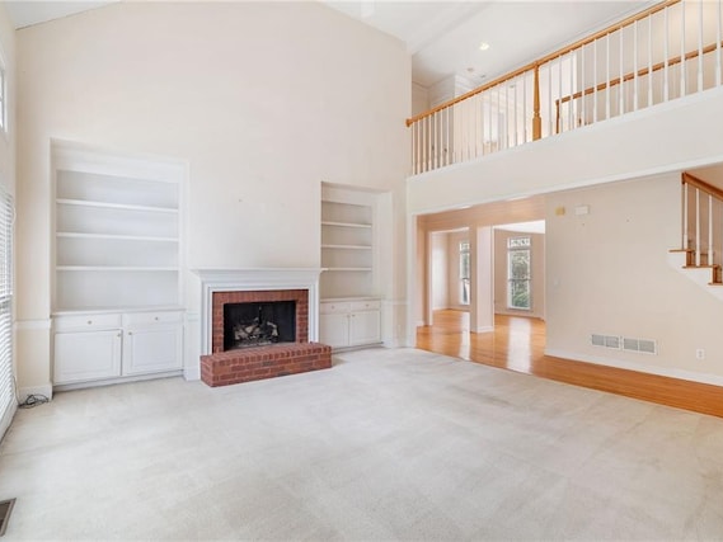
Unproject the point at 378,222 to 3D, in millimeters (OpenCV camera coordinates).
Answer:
(279, -849, 6937)

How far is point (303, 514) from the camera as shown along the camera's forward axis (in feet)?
6.86

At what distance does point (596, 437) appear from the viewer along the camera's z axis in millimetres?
3123

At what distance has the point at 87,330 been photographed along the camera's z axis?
13.9 ft

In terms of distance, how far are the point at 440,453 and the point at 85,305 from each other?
14.4 ft

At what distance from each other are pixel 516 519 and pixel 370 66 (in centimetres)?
653

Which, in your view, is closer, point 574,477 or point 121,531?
point 121,531

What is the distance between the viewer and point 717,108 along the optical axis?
11.6 feet

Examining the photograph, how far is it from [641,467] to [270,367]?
3696 millimetres

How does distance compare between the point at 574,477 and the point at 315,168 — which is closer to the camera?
the point at 574,477

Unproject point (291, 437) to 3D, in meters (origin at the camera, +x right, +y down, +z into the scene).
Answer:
(-0.55, 1.30, 3.07)

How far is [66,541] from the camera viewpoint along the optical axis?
1.85 meters

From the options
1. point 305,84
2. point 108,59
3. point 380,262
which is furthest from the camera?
point 380,262

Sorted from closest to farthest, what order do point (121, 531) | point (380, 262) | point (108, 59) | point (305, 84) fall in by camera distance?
point (121, 531)
point (108, 59)
point (305, 84)
point (380, 262)

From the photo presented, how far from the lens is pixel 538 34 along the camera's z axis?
23.4 ft

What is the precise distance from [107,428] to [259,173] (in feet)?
11.4

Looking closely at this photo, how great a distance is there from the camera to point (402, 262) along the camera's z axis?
22.5ft

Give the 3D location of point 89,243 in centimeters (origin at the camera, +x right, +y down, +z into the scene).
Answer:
(-331, -34, 470)

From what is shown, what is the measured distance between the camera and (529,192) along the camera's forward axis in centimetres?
503

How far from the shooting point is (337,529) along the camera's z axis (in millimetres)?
1970

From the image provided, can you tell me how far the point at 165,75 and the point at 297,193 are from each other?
214 cm

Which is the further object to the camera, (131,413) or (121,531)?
(131,413)

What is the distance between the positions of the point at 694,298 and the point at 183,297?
20.5 feet
